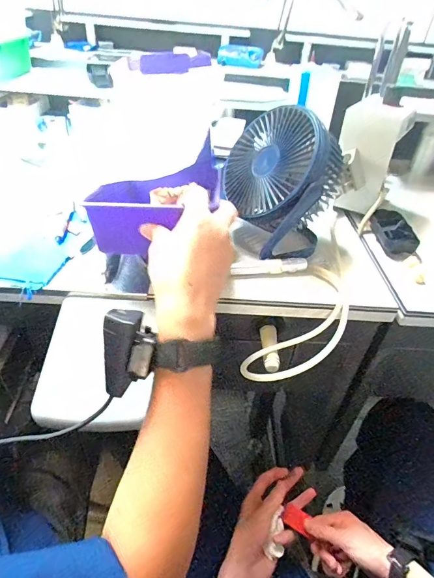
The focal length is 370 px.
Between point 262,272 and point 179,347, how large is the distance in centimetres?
21.9

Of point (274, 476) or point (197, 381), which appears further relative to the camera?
point (274, 476)

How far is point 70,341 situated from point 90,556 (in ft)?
0.713

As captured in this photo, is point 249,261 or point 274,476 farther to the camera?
point 274,476

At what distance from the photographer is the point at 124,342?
0.297 meters

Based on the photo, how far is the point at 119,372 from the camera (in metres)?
0.306

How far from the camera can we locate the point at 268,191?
0.489 metres

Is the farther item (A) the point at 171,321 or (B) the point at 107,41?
(B) the point at 107,41

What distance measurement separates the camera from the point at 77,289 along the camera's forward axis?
451 mm

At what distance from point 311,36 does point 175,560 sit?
2152mm

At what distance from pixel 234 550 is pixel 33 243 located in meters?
0.498

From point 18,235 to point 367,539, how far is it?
2.143ft

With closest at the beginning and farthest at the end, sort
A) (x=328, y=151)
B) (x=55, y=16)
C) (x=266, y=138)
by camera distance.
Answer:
(x=328, y=151) → (x=266, y=138) → (x=55, y=16)

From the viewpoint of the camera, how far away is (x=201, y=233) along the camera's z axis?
0.326 metres

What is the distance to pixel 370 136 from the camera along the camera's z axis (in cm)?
55.9

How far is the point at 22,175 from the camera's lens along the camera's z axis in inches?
24.81

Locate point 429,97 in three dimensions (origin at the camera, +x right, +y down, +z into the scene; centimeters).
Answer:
(122.0, -110.0, 210.5)

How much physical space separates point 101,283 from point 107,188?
0.133 m

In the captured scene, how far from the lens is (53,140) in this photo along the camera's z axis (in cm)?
76.5

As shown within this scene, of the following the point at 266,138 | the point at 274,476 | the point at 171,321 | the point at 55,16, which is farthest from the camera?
the point at 55,16

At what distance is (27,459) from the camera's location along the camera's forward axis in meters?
0.532

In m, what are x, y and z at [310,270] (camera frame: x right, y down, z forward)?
(0.128, -0.025, 0.504)

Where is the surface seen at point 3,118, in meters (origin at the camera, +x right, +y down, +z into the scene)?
(-0.437, -0.350, 0.752)
